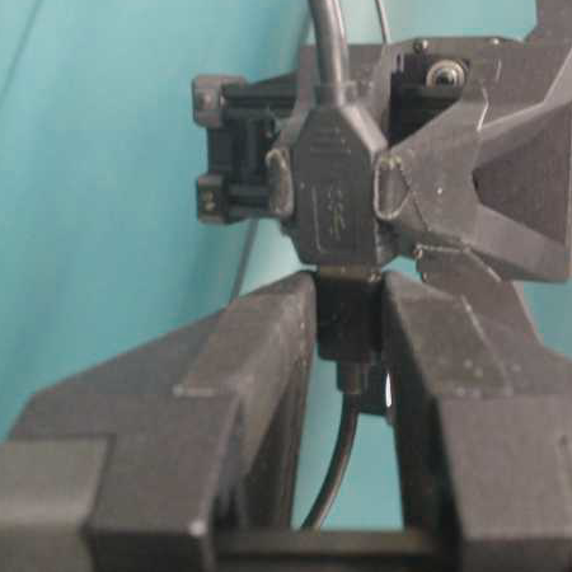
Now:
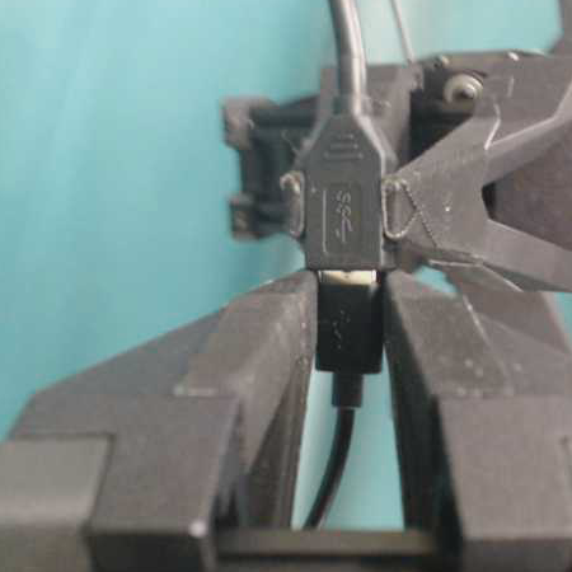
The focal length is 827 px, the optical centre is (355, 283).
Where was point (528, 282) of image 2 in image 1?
[510, 271]
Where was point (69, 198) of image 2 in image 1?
[24, 174]
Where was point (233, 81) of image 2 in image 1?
[200, 58]
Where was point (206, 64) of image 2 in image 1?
[173, 38]
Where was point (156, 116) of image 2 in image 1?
[119, 91]
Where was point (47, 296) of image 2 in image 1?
out of view
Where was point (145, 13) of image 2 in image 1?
out of view
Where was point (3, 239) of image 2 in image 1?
out of view
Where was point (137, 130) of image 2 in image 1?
[99, 104]
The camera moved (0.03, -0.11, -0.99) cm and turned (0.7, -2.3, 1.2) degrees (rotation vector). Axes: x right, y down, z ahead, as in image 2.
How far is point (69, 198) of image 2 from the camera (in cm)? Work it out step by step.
Match in image 1: (24, 174)
Lens distortion: small
With the camera's turn undone = (24, 174) rotated by (-0.7, 2.3, -1.2) degrees = (60, 192)
Shift in x = 60 − 69 = -9 px, too small to triangulate
Estimated depth ≈ 31.9 cm
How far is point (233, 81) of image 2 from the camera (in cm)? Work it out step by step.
Match in image 1: (200, 58)
Lens distortion: small
With the camera's turn undone = (200, 58) rotated by (-0.7, 2.3, -1.2) degrees = (230, 73)
Shift in y = 73 − 81 = -8 px, too small to triangulate
Estimated depth ≈ 40.2 cm
